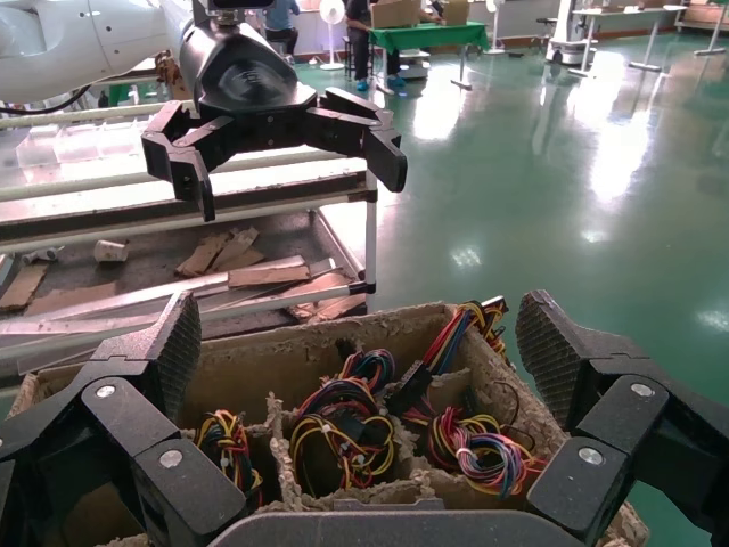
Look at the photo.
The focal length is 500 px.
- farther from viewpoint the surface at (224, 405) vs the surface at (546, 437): The surface at (224, 405).
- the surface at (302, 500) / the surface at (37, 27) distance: 50.3 cm.
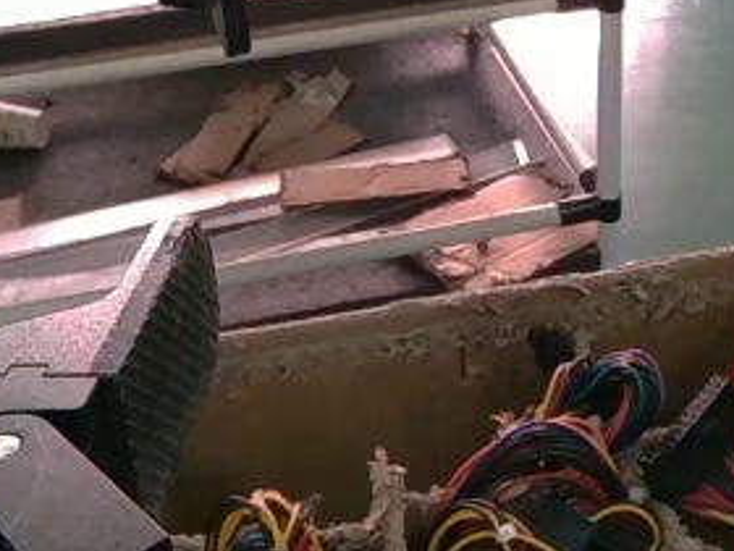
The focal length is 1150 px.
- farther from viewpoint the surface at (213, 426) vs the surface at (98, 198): The surface at (98, 198).
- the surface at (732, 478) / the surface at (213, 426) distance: 20.5 cm.
